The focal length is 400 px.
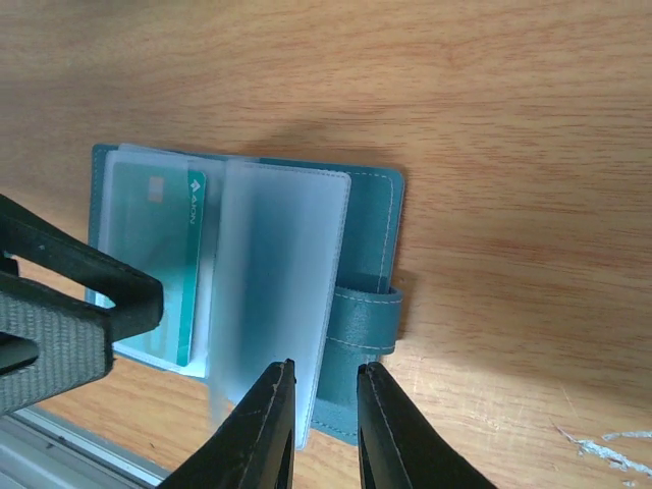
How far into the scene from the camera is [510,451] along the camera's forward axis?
0.435 ft

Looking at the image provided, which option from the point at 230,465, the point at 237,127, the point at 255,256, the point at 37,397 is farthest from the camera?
the point at 237,127

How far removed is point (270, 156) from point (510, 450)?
0.139 metres

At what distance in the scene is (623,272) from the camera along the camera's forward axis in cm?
11.7

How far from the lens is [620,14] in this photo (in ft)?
0.377

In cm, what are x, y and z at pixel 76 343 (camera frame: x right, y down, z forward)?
(-5.7, 2.4, 9.2)

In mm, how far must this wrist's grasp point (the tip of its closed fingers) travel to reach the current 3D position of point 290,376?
10

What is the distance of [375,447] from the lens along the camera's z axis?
7.6cm

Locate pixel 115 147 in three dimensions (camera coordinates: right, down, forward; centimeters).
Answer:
(-10.2, -4.6, 19.5)

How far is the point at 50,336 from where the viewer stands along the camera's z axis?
90 mm

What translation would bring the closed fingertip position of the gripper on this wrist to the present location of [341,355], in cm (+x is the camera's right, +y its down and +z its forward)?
(0.6, 0.7, 4.8)

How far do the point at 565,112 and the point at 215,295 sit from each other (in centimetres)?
14.0

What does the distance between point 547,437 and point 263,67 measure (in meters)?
0.170

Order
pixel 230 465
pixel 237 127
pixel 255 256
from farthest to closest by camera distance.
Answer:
pixel 237 127, pixel 255 256, pixel 230 465

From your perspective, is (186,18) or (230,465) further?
(186,18)

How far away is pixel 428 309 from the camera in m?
0.142

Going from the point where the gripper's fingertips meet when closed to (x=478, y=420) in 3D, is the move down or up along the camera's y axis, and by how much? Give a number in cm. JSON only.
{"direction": "down", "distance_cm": 2.7}

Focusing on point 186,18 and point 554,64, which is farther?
point 186,18

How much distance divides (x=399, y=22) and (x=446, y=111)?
3.7 centimetres

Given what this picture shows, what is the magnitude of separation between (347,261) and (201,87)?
104 millimetres

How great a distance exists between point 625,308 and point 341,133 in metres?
0.108

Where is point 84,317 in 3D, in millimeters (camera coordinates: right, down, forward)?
(-56, 18, 92)

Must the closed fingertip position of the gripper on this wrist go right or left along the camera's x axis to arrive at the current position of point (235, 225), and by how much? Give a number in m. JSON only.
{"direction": "left", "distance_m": 0.035}

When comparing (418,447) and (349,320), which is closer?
(418,447)

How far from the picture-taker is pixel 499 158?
0.426 ft

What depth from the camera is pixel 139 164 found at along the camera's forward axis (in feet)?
0.582

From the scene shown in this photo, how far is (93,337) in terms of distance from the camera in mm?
93
